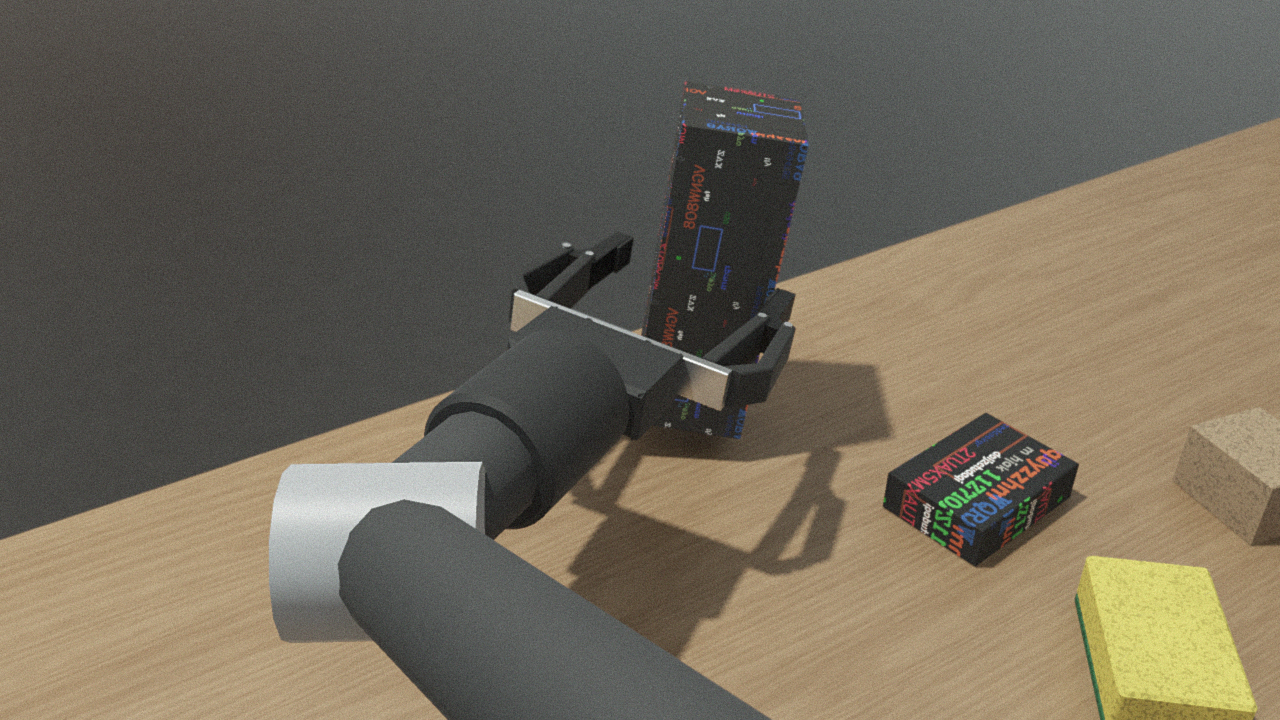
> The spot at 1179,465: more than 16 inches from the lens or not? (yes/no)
Yes
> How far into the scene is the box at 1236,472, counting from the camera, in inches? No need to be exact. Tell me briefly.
Somewhere near 28 inches.
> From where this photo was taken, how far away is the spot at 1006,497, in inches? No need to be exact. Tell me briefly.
Roughly 27 inches.
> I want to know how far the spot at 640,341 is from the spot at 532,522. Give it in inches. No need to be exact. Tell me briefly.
About 5 inches, straight-line.
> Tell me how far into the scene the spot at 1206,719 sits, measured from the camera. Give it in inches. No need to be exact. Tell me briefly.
23 inches.
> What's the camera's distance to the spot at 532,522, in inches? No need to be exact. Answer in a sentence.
The spot at 532,522 sits about 21 inches away.
